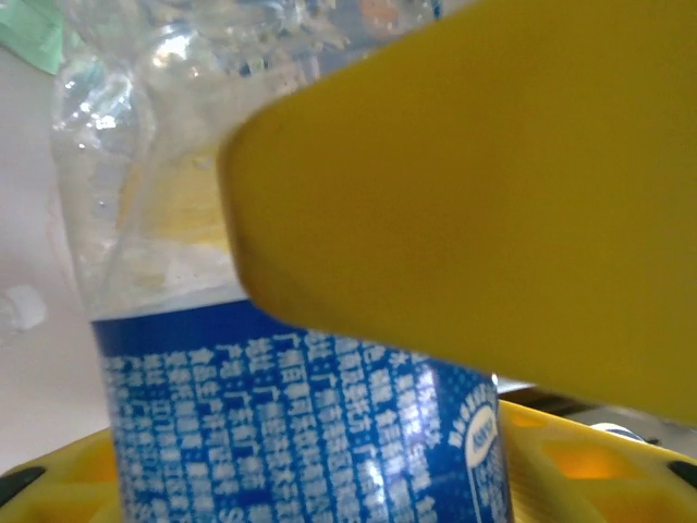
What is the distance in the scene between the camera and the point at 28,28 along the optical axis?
392 millimetres

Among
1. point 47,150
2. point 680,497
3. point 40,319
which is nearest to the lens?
point 680,497

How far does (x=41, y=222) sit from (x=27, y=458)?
0.617ft

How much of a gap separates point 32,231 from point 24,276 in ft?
0.14

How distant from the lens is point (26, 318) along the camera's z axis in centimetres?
28.5

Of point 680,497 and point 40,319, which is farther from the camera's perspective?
point 40,319

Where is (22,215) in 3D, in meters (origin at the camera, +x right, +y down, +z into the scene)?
(-0.273, -0.038, 0.353)

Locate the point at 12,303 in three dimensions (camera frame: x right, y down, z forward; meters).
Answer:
(-0.222, 0.028, 0.279)

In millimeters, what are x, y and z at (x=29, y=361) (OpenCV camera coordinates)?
(-235, 74, 312)

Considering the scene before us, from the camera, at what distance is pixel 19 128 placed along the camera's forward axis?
1.261 ft

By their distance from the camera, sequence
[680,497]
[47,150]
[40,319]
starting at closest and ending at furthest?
[680,497], [40,319], [47,150]

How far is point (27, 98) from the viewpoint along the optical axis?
0.40 m

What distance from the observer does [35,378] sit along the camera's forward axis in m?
0.31

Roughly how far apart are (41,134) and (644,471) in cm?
49.7

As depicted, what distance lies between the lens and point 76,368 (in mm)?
333

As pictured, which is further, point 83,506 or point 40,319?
point 40,319

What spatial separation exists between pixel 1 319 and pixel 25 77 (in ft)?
0.91

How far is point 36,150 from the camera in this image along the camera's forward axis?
38.7 centimetres

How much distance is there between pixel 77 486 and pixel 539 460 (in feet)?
0.22

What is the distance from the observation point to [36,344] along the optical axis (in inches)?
12.57

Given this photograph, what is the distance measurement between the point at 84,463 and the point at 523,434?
71 millimetres

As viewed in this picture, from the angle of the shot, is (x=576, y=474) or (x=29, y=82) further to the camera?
(x=29, y=82)

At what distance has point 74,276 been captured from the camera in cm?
36.3
